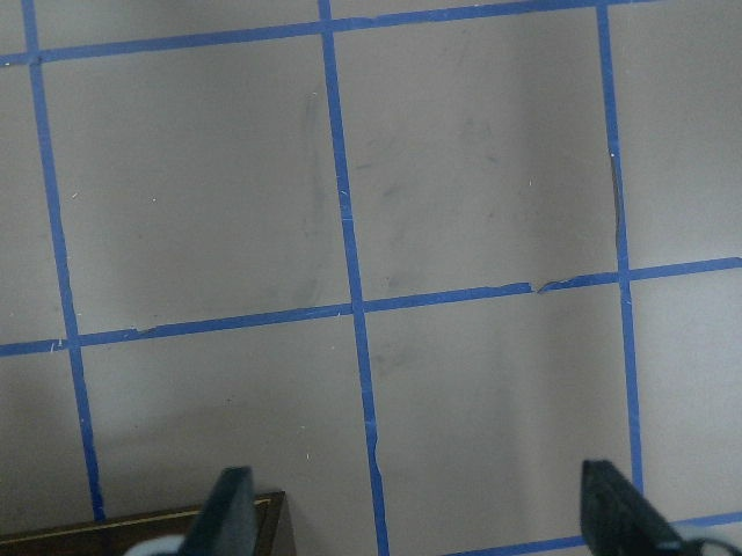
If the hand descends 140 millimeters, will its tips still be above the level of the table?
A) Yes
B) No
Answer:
A
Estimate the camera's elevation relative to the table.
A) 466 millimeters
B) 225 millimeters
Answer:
A
